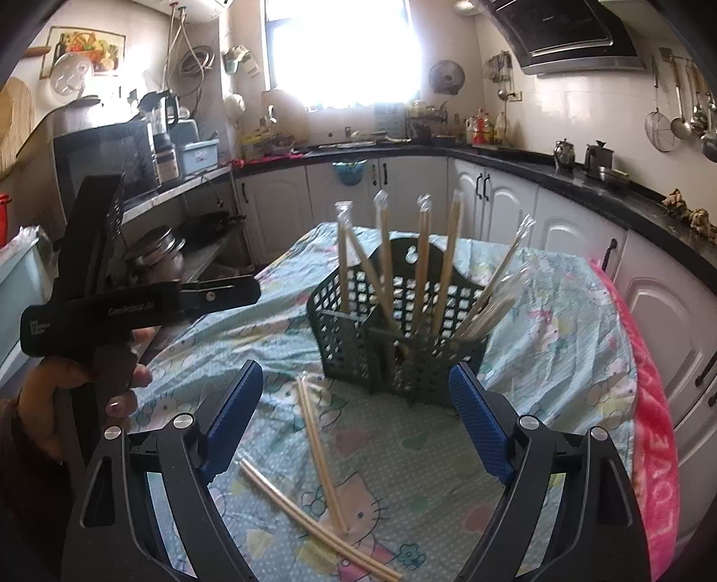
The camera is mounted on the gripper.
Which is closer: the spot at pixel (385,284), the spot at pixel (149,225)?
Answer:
The spot at pixel (385,284).
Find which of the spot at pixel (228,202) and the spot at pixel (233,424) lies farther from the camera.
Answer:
The spot at pixel (228,202).
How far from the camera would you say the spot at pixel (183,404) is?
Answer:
29.6 cm.
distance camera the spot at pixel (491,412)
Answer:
7.6 cm.
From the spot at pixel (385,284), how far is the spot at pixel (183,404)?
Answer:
30.9 cm.
